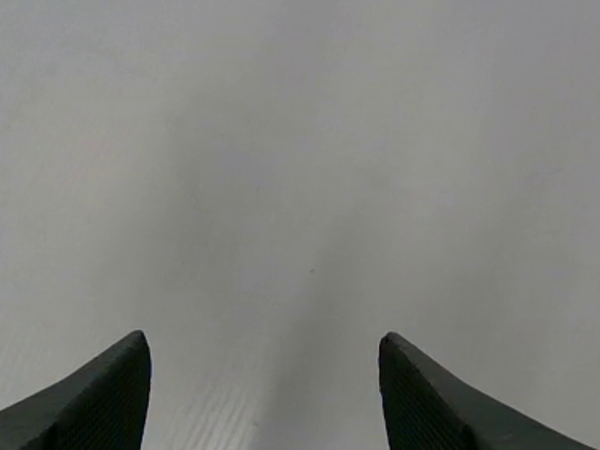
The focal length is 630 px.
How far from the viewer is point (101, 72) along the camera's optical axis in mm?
350

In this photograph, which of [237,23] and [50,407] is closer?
[50,407]

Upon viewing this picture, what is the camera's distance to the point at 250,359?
0.30 metres

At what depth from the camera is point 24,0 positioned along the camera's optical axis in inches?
14.46

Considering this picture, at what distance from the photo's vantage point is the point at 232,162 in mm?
330

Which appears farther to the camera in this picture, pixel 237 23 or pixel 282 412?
pixel 237 23

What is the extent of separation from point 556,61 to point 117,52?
236mm

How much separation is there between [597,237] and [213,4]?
238 mm

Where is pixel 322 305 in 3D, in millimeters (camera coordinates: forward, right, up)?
(305, 10, -39)

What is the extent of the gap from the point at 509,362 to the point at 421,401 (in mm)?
203

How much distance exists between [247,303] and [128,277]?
0.06 meters

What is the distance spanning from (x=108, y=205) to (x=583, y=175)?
24.0cm

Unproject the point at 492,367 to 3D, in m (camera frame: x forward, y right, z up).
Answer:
(0.295, 0.089, -0.066)

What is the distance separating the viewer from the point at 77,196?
1.067 feet

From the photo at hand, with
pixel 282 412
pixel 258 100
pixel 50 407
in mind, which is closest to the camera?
pixel 50 407

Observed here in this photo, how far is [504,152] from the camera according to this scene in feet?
1.08

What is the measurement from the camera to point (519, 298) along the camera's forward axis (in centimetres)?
30.5

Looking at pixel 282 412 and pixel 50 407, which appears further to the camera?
pixel 282 412

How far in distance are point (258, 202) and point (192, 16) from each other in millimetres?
118

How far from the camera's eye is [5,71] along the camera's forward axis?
0.35 m

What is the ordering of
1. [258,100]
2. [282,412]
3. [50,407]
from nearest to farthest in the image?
[50,407] → [282,412] → [258,100]

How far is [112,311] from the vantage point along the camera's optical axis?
305mm

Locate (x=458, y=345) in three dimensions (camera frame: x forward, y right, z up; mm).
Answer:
(299, 74, -57)
